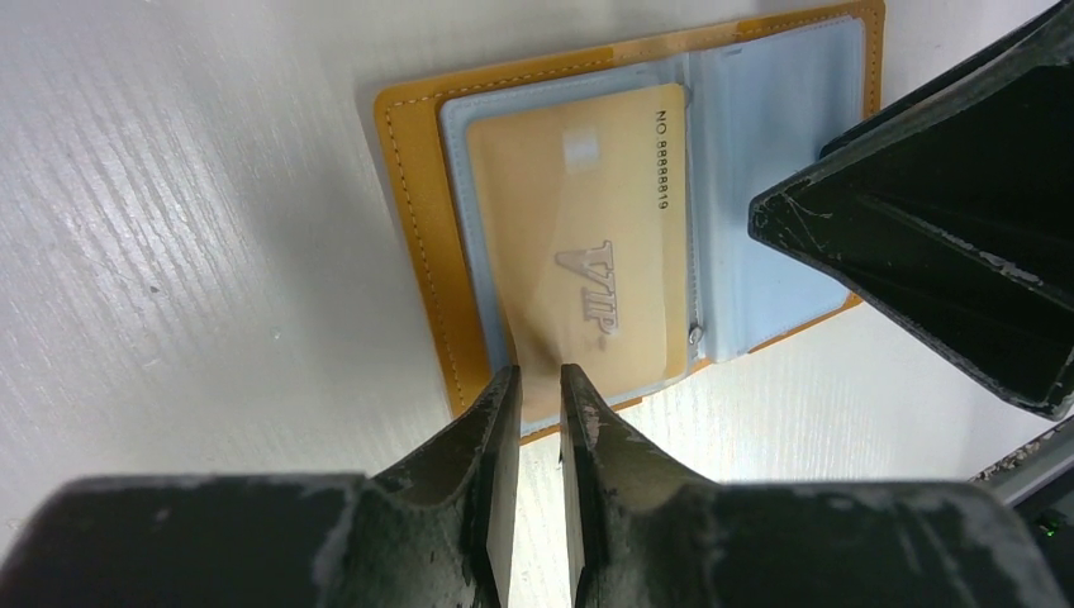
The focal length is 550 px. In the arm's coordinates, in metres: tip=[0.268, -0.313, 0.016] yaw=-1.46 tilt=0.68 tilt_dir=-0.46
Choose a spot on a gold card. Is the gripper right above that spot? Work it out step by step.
Gold card: at (579, 161)
Where the gripper would land: (533, 369)
Gap right in the image ~ 0.012 m
Gap up in the image ~ 0.056 m
Image right, in the arm's axes = (cos(yaw), sin(yaw)) = (cos(-1.46), sin(-1.46)) = (0.111, -0.994)
Image up, in the arm's axes = (-sin(yaw), cos(yaw)) = (0.994, 0.111)
Move = gap right * image right + gap up * image up = 0.012 * (0.111, -0.994) + 0.056 * (0.994, 0.111) = (0.057, -0.006) m
Goal = tip + move = (0.268, -0.313) + (0.057, -0.006) = (0.325, -0.319) m
Length of the move = sqrt(0.057**2 + (-0.006)**2) = 0.057 m
Lined up (within 0.02 m)? 0.057 >= 0.02, so no
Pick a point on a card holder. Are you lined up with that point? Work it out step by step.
Card holder: at (531, 120)
Where the gripper would land: (533, 369)
Gap right in the image ~ -0.001 m
Gap up in the image ~ 0.065 m
Image right, in the arm's axes = (cos(yaw), sin(yaw)) = (cos(-1.46), sin(-1.46)) = (0.111, -0.994)
Image up, in the arm's axes = (-sin(yaw), cos(yaw)) = (0.994, 0.111)
Move = gap right * image right + gap up * image up = -0.001 * (0.111, -0.994) + 0.065 * (0.994, 0.111) = (0.064, 0.008) m
Goal = tip + move = (0.268, -0.313) + (0.064, 0.008) = (0.332, -0.305) m
Length of the move = sqrt(0.064**2 + 0.008**2) = 0.064 m
Lined up (within 0.02 m)? 0.064 >= 0.02, so no
